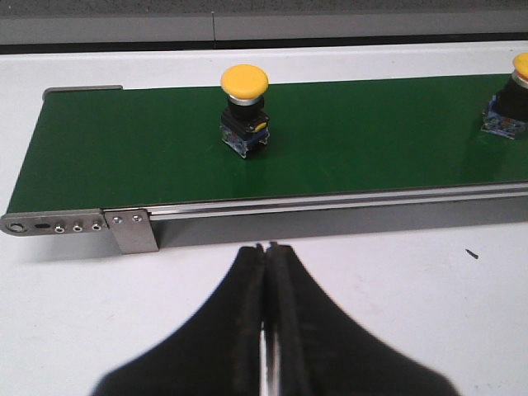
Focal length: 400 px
The real width of the yellow button at (244,82) is roughly 3.6 cm.
The depth of the yellow button at (244,82) is 31.8 cm.
